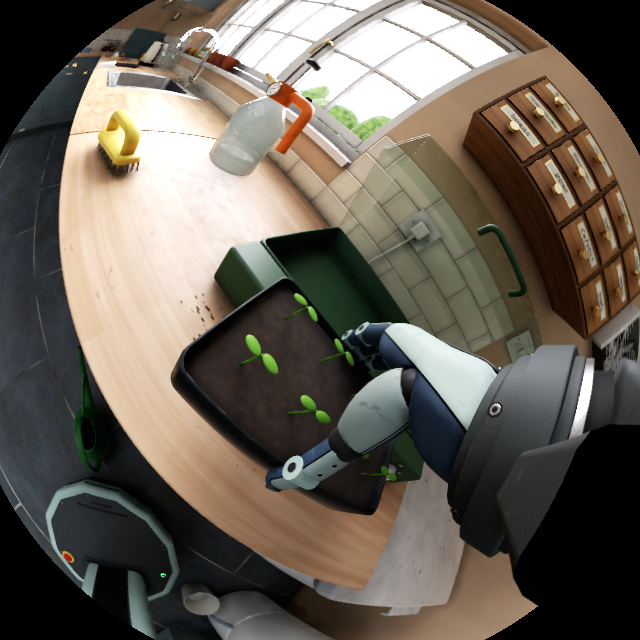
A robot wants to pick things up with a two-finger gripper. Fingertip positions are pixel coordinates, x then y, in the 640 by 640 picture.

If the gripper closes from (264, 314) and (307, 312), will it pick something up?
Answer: Yes

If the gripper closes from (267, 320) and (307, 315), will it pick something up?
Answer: Yes

